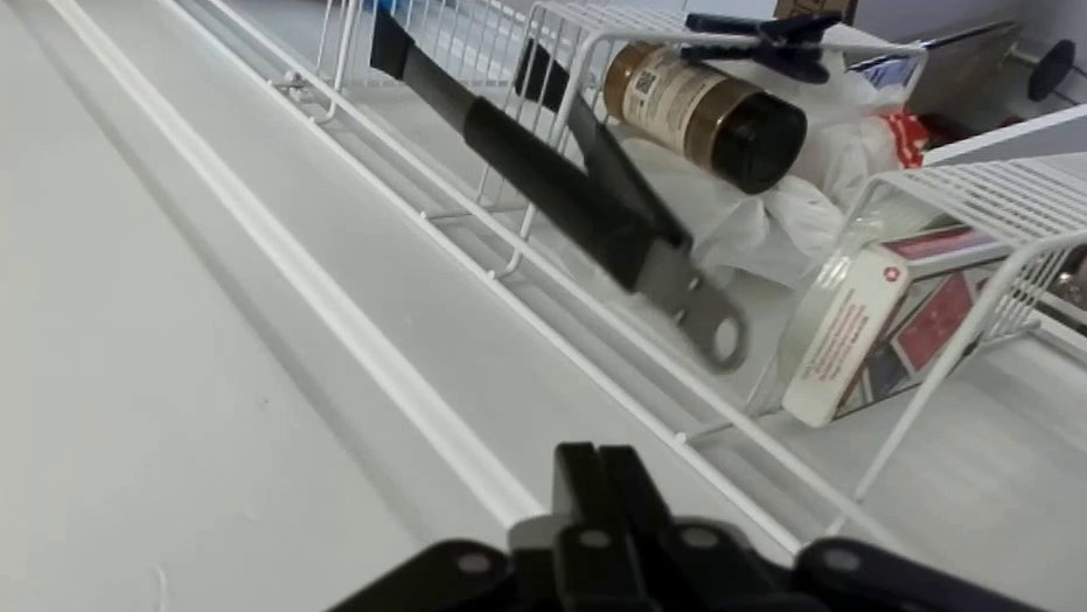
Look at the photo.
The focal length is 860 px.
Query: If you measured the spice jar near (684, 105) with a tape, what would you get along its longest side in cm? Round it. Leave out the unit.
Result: 11
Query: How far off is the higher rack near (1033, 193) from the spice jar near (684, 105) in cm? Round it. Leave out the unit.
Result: 16
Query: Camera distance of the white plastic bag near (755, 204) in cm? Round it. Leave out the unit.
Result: 43
